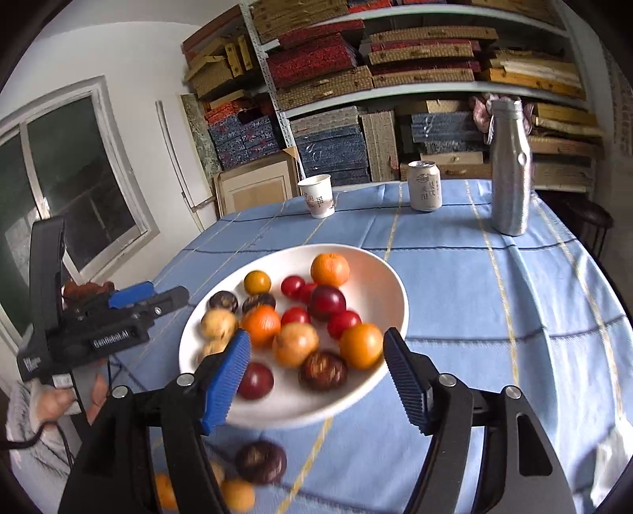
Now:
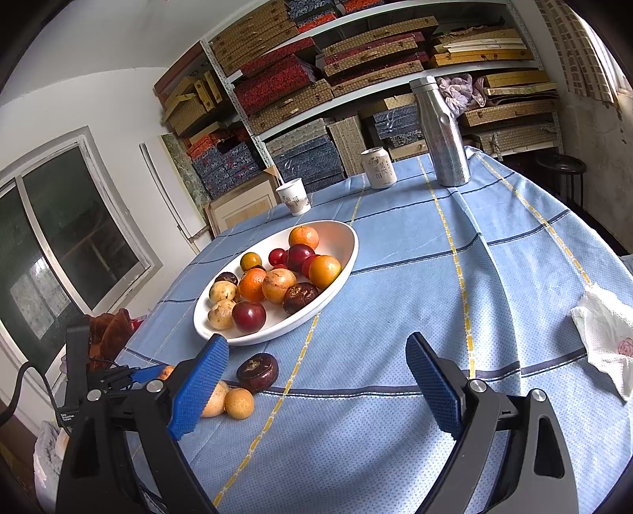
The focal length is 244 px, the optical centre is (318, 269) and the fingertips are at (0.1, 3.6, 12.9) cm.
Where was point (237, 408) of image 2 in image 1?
[234, 501]
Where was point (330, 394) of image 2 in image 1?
[349, 506]
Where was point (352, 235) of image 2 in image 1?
[398, 289]
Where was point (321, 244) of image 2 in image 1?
[351, 279]
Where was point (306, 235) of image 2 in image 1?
[335, 269]
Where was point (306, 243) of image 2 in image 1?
[335, 283]
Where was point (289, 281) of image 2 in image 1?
[310, 345]
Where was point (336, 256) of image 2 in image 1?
[373, 313]
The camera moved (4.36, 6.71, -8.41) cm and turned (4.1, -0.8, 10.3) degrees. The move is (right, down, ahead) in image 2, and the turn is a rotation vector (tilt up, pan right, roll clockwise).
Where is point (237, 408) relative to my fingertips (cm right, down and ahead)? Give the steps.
Match in image 1: (234, 501)
Lens distortion: too large to triangulate
Depth ≈ 17.7 cm
Right of the camera ≈ -7.0 cm
Down from the camera ≈ 12.0 cm
Offset = (right, down, depth) − fingertips = (-7.0, 12.0, 17.7) − (0.1, 3.6, 12.9) = (-7.1, 8.4, 4.8) cm
Would closing now pinch that exact spot? no
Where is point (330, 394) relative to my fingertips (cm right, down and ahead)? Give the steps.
Match in image 1: (349, 506)
Lens distortion: too large to triangulate
Depth ≈ 17.9 cm
Right of the camera ≈ 0.9 cm
Down from the camera ≈ 10.1 cm
Offset = (right, down, depth) − fingertips = (0.9, 10.1, 17.9) − (0.1, 3.6, 12.9) = (0.8, 6.5, 5.0) cm
Would closing now pinch that exact spot? no
